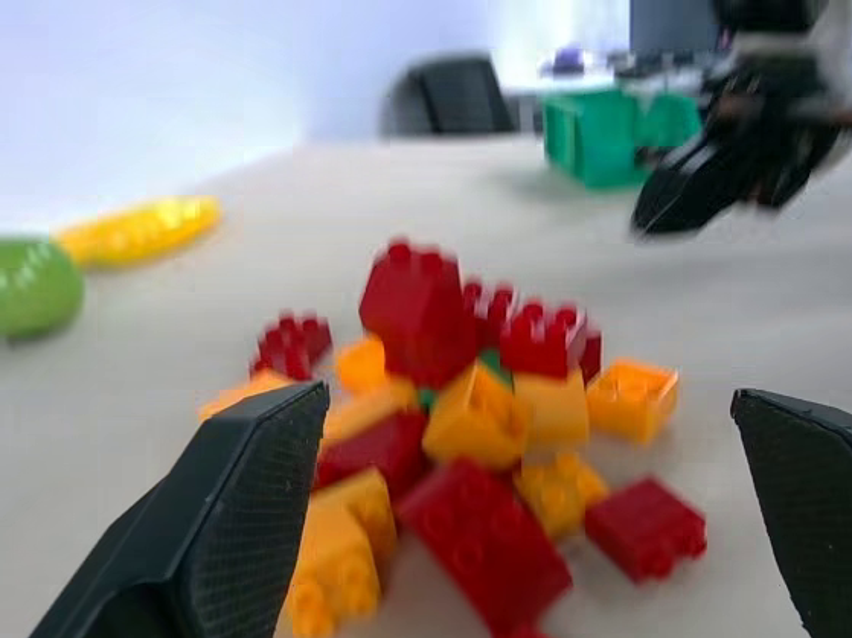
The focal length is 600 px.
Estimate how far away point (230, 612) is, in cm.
6.5
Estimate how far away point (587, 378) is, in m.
0.277
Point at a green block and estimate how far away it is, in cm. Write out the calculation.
Position in the image: (41, 285)
Edge pixels: (41, 236), (41, 332)
Span in the image = 332 - 236 = 96 px
Real span: about 6.5 cm
Depth = focal length * real span / span in the image = 600 * 6.5 / 96 = 40.6 cm
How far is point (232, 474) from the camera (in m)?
0.066
